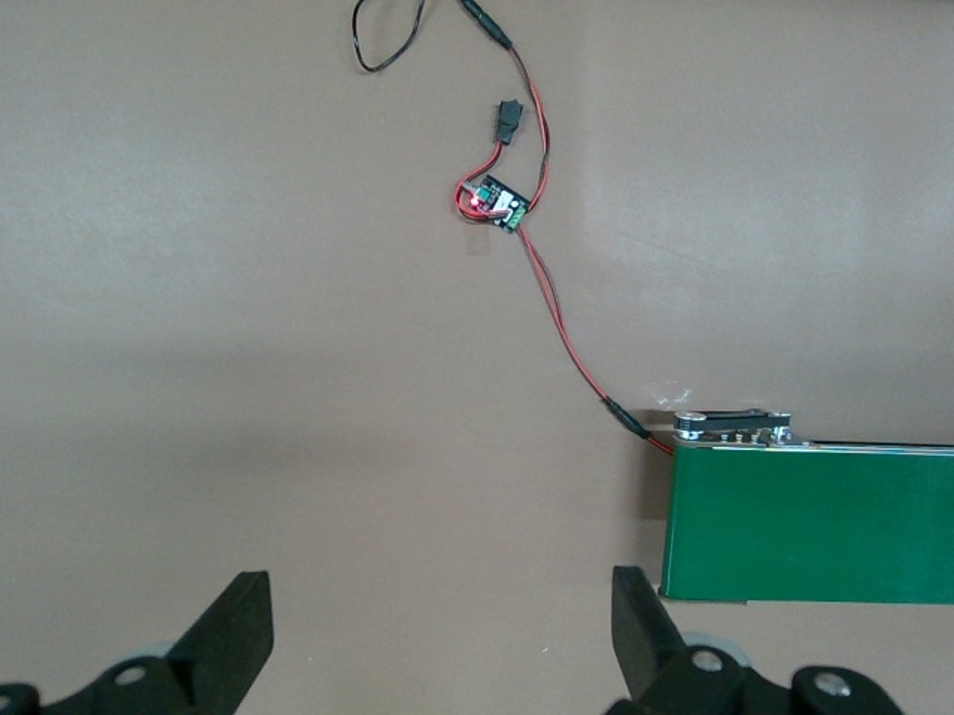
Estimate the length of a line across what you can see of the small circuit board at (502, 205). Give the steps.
Actual size ≈ 4.8 cm
Edge pixels: (477, 189), (521, 218)
Apparent size = sqrt((521 - 477)^2 + (218 - 189)^2) = 53 px
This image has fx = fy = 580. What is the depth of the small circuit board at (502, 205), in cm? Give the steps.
Distance from the camera = focal length * actual size / apparent size = 580 * 4.8 / 53 = 52.5 cm
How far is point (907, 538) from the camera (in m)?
0.538
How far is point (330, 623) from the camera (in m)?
0.605
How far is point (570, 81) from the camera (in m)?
0.535
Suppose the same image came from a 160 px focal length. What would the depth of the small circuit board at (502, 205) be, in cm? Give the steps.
Distance from the camera = focal length * actual size / apparent size = 160 * 4.8 / 53 = 14.5 cm
